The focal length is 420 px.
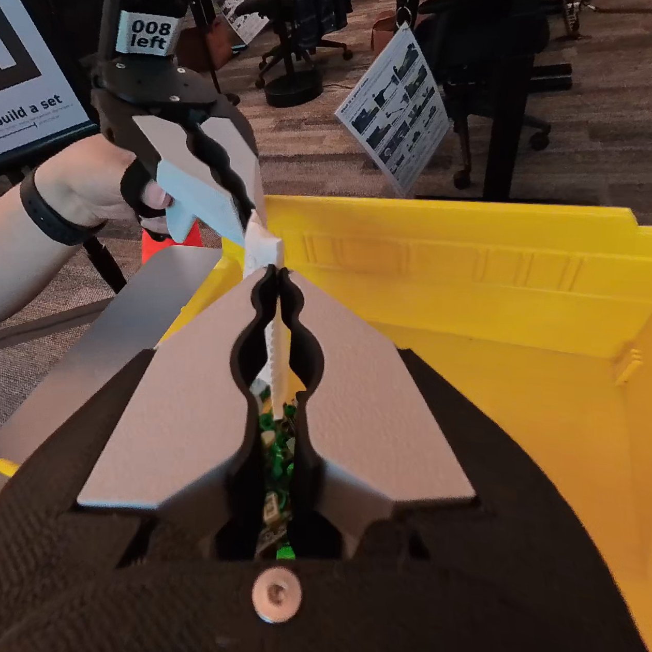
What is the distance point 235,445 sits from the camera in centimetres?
7.3

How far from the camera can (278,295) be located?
0.435 feet

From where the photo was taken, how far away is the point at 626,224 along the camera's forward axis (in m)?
0.223

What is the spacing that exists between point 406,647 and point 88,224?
0.378 meters

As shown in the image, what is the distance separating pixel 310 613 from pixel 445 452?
35 mm

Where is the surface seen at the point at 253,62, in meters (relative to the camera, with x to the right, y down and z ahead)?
(-0.609, -2.151, 3.217)

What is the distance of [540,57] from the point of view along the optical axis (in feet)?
7.675

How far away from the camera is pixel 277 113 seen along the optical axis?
2.448 metres

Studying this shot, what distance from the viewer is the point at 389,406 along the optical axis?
0.083 meters

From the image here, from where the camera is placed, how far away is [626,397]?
0.262 metres

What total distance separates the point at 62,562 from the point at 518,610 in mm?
58

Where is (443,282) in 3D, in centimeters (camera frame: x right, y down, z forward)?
(7.4, -3.0, 28.2)

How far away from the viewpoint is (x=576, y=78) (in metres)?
2.105

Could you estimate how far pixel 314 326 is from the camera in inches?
4.05

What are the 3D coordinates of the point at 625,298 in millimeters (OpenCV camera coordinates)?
(163, -17, 250)
